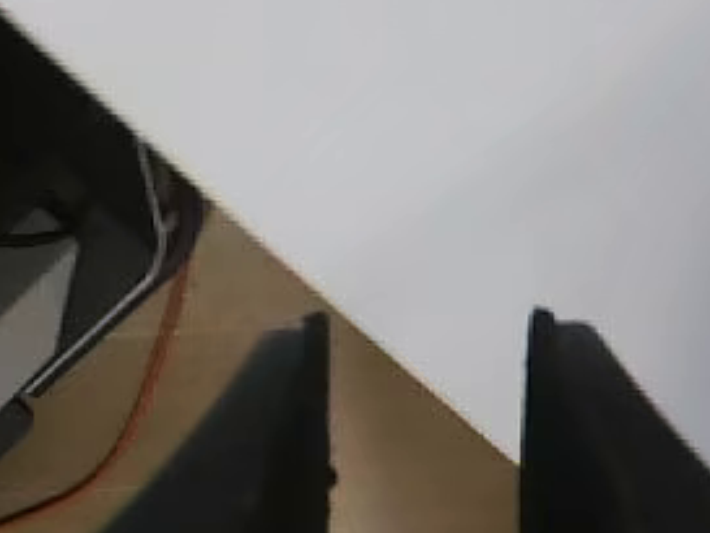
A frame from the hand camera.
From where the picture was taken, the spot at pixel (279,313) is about 118 cm away.
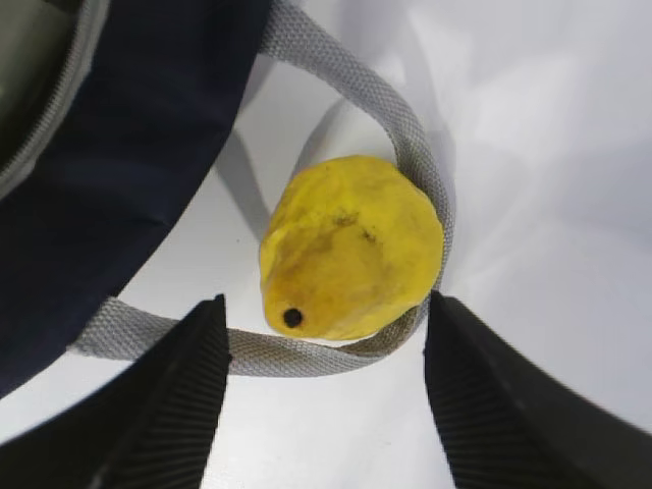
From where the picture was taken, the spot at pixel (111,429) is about 7 cm away.
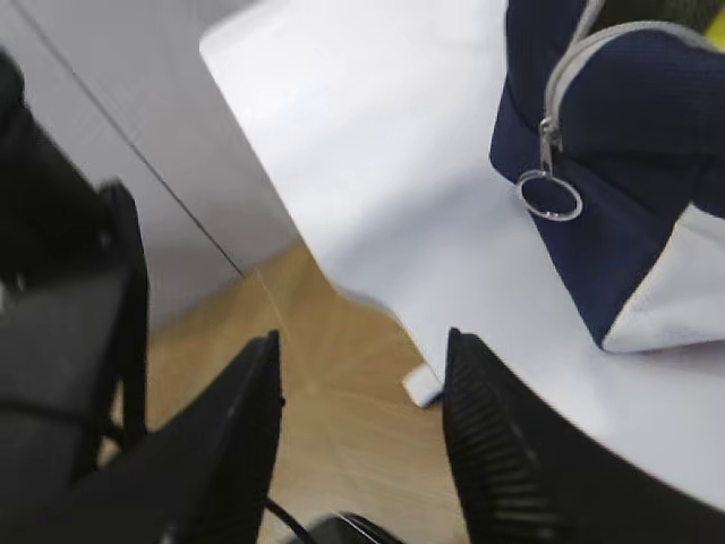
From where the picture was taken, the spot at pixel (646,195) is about 20 cm away.
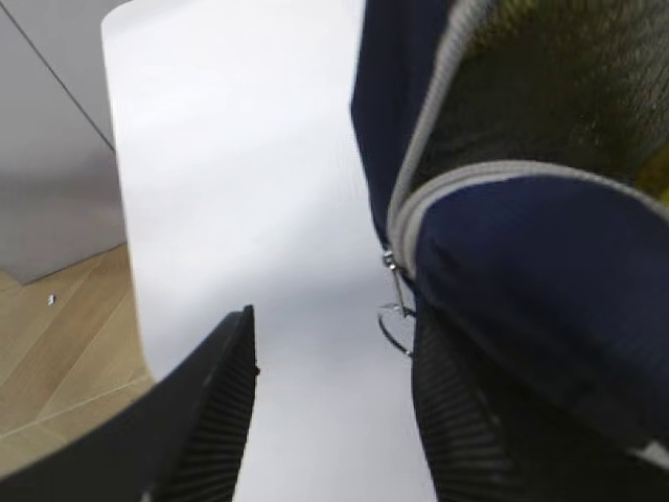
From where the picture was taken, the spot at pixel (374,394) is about 25 cm away.
